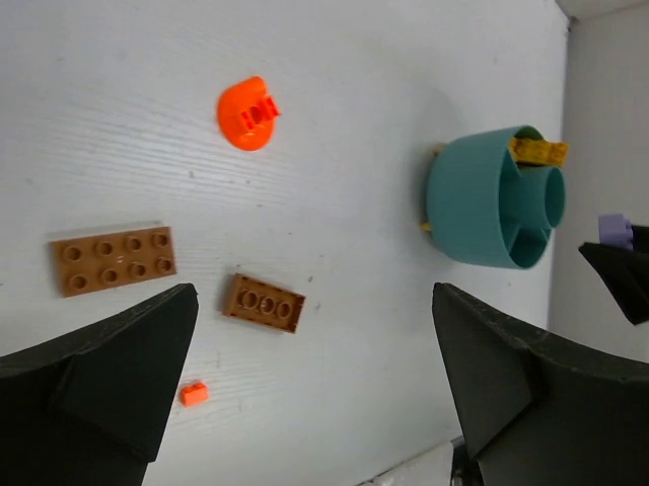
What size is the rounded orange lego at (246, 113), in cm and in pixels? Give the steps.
Real size ≈ 4.6 cm
Edges: (233, 86), (263, 146)
Size in the image = √((263 - 233)² + (146 - 86)²) = 67 px
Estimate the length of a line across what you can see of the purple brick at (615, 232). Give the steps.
Real size ≈ 3.0 cm
Edges: (615, 214), (615, 246)
Size in the image = 246 - 214 = 32 px
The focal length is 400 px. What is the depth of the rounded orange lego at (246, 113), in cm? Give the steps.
Depth = focal length × real size / size in the image = 400 × 4.6 / 67 = 27.5 cm
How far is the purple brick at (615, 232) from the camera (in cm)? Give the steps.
Depth = focal length × real size / size in the image = 400 × 3.0 / 32 = 37.5 cm
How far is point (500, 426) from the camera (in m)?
0.093
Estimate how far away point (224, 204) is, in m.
0.284
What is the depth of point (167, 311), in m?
0.126
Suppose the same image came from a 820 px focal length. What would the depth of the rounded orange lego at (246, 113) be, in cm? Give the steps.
Depth = focal length × real size / size in the image = 820 × 4.6 / 67 = 56.3 cm
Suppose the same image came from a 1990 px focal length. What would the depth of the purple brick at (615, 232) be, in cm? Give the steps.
Depth = focal length × real size / size in the image = 1990 × 3.0 / 32 = 186.6 cm
